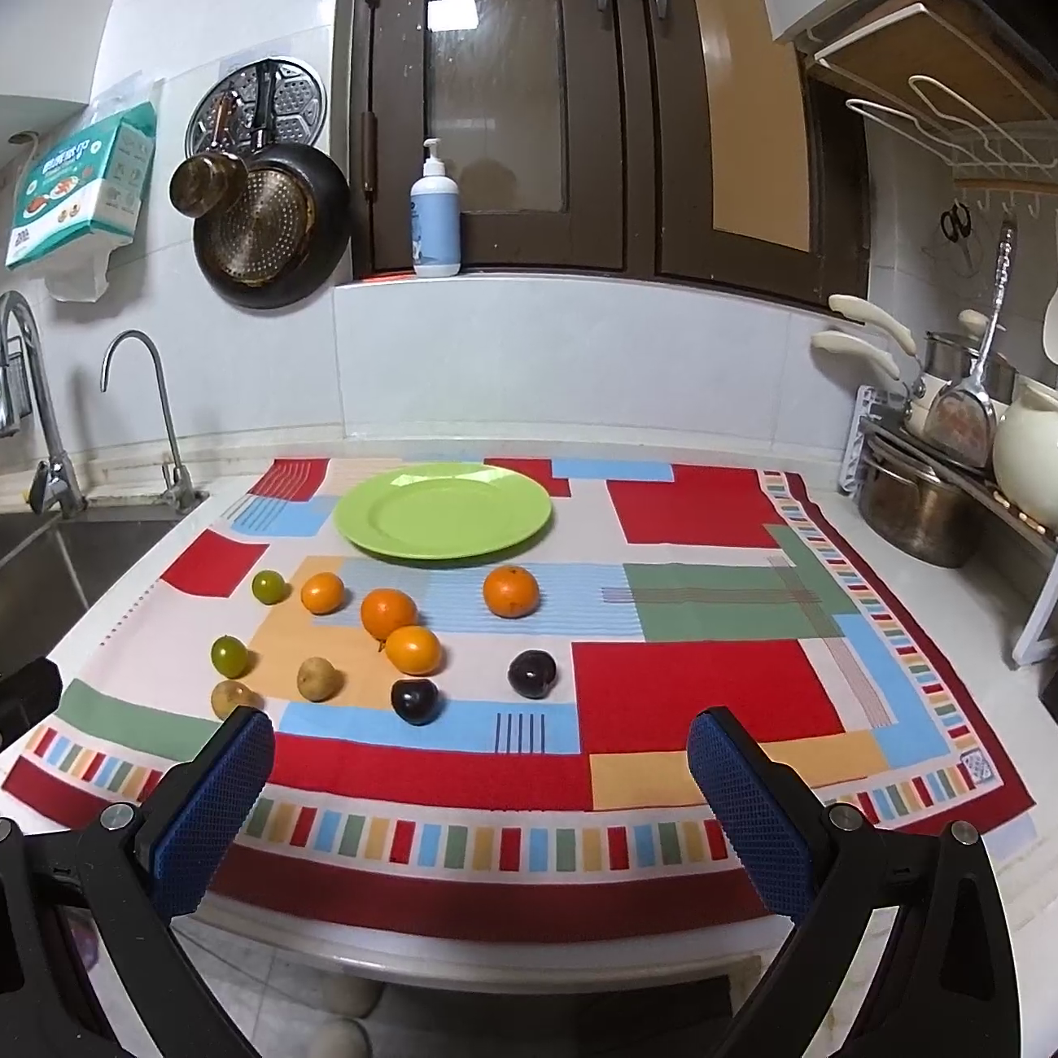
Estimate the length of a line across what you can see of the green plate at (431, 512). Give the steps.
Real span ≈ 22.0 cm
Edge pixels: (334, 518), (551, 504)
Span in pixels = sqrt((551 - 334)^2 + (518 - 504)^2) = 217 px
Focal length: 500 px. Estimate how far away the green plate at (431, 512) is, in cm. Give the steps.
Depth = focal length * real span / span in pixels = 500 * 22.0 / 217 = 50.7 cm
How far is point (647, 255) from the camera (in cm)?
55.4
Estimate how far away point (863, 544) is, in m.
0.477
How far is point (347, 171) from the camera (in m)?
0.503
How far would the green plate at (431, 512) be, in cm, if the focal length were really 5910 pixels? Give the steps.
Depth = focal length * real span / span in pixels = 5910 * 22.0 / 217 = 599.2 cm
